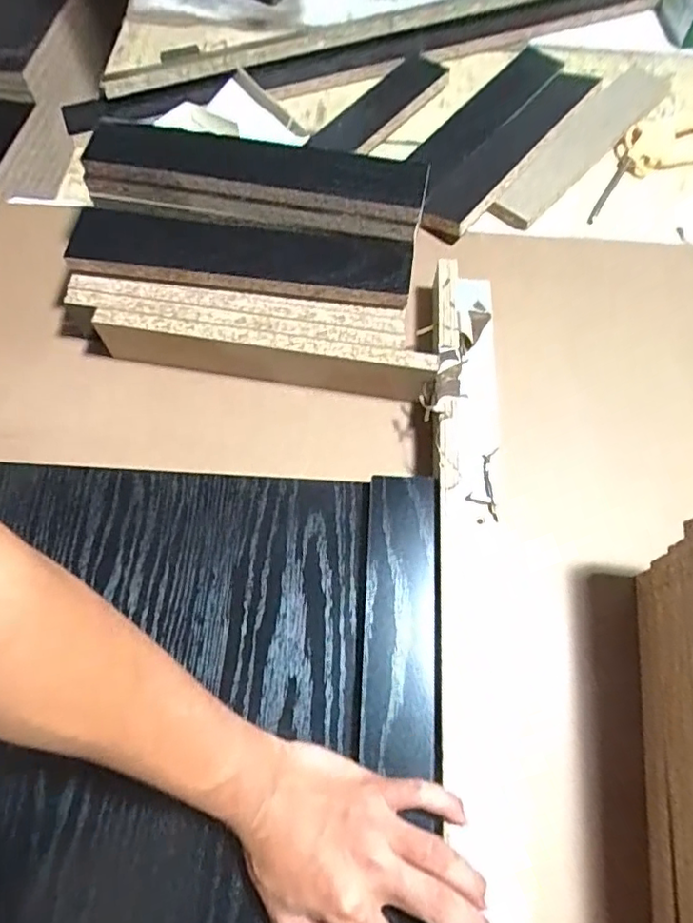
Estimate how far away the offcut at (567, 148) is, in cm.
65.5
